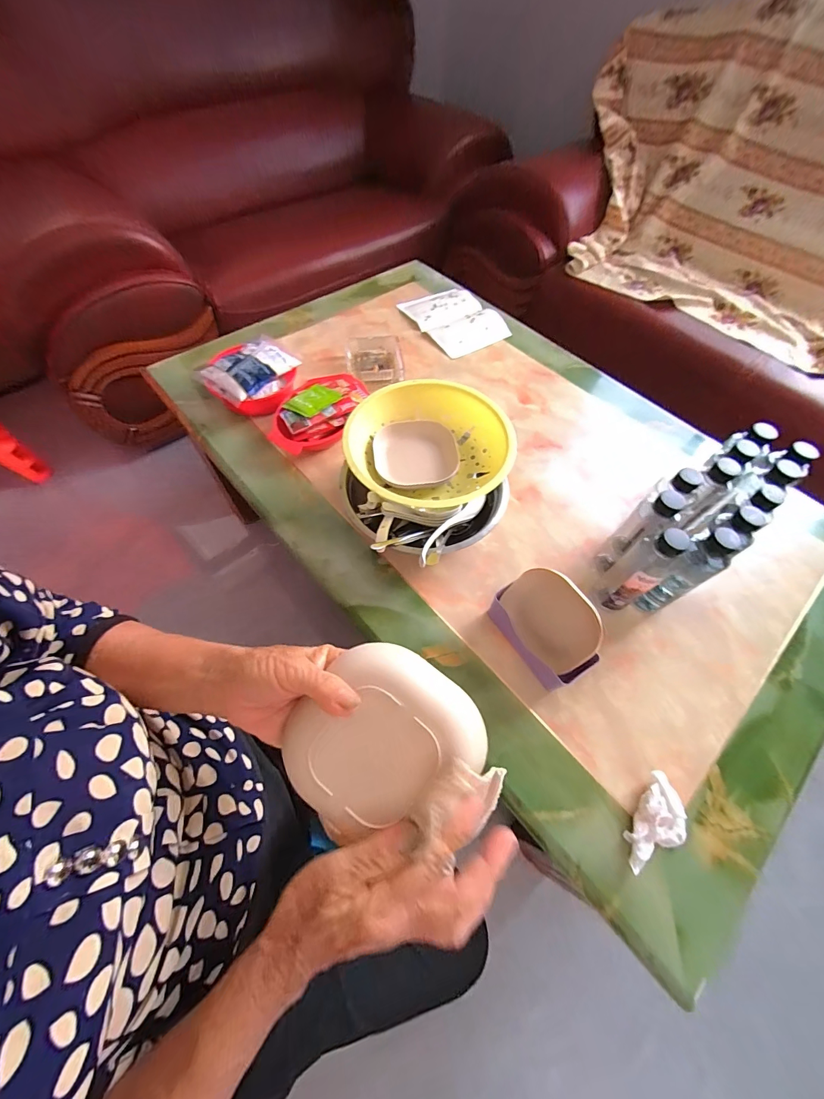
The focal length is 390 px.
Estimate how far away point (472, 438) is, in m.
0.571
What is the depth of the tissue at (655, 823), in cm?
44.5
